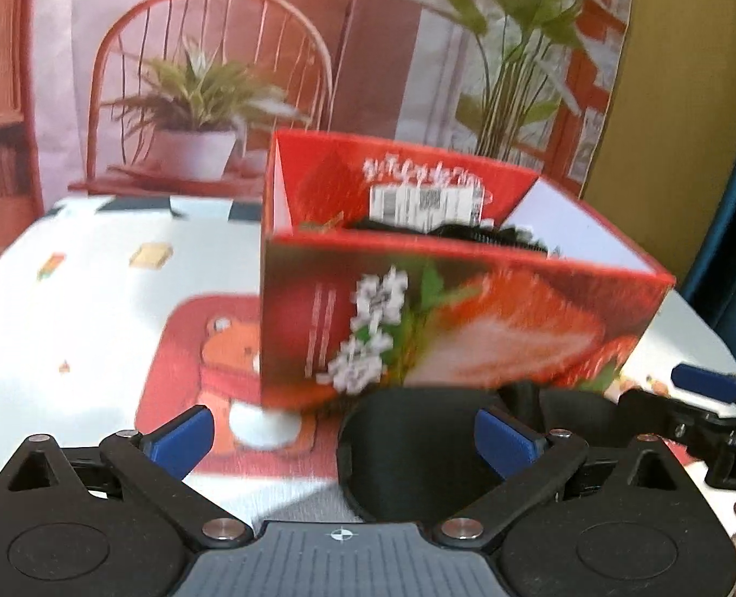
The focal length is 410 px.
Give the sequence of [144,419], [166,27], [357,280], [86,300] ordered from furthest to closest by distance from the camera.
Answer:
[166,27] > [86,300] > [144,419] > [357,280]

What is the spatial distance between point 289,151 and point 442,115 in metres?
0.360

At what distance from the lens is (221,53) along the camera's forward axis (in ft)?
1.673

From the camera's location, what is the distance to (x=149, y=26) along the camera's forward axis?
45.6 centimetres

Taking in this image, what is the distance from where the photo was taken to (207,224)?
45.0cm

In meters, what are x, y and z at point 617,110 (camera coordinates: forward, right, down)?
(0.608, 0.482, -0.361)

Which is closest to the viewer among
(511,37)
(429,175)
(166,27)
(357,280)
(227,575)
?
(227,575)

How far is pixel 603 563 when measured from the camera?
44 mm

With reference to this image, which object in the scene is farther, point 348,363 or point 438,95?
point 438,95

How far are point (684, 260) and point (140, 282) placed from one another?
3.039 feet

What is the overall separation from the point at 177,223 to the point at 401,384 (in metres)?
0.351

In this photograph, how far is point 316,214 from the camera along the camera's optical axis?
0.413m

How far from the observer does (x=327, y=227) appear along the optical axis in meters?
0.421

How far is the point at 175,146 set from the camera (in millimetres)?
584

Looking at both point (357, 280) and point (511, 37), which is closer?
point (357, 280)

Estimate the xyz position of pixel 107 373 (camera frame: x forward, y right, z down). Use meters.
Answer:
(0.244, -0.186, 0.053)

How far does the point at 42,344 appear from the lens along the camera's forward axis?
24.6 cm

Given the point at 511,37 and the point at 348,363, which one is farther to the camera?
the point at 511,37

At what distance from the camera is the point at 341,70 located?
0.556 meters

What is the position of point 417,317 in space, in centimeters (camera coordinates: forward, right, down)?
(22.4, 2.7, 1.0)

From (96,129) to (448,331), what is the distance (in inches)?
26.16

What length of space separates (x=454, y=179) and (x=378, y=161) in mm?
87

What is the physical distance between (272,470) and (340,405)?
6.3 centimetres
